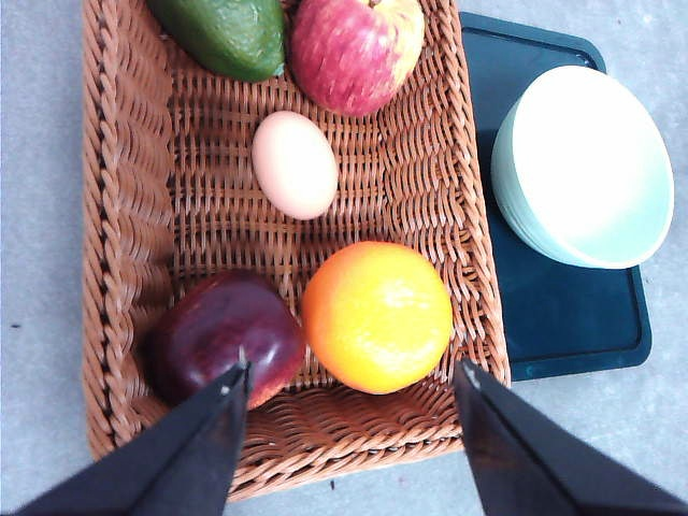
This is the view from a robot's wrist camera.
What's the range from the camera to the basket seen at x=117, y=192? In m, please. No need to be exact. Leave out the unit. 0.20
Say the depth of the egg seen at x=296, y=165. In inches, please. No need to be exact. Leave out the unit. 10
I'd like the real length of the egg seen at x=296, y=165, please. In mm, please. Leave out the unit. 59
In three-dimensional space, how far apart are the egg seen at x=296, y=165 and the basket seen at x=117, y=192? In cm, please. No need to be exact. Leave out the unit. 9
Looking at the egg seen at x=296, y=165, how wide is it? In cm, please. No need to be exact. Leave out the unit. 4
